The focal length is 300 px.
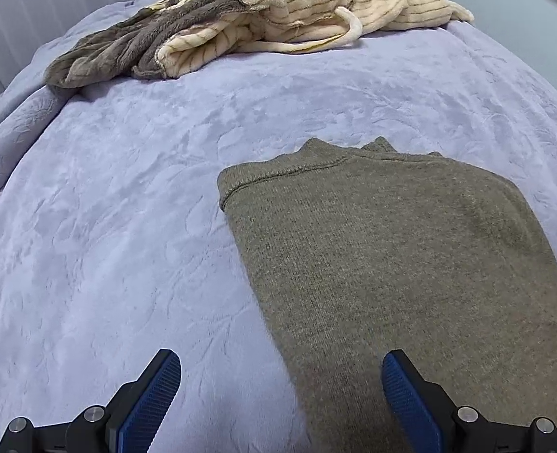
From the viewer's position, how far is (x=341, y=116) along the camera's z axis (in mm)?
267

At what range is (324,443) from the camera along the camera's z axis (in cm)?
9.8

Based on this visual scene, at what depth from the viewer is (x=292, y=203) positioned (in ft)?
0.603

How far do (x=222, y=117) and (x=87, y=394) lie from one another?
0.869 ft

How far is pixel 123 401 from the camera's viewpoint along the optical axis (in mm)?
69

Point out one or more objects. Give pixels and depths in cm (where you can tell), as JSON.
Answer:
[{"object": "lavender bedspread", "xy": [110, 257], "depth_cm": 21.1}, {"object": "cream striped fleece garment", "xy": [302, 6]}, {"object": "olive-brown knit sweater", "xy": [398, 281], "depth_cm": 14.6}]

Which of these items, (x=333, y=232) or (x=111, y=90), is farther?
(x=111, y=90)

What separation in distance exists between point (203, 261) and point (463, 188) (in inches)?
7.55

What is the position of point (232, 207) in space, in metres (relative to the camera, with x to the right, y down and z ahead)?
(-0.029, -0.012, 0.189)

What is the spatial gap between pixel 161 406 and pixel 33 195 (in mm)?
330

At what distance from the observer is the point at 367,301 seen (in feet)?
0.459

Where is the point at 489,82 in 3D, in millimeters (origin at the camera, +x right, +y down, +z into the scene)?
(300, -225, 315)

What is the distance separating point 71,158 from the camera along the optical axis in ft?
0.967

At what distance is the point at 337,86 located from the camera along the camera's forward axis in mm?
289

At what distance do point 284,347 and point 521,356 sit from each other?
0.138m

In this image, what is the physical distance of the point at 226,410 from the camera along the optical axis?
0.479 ft

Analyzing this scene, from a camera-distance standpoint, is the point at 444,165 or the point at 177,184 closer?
the point at 444,165

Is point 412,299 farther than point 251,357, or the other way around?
point 251,357
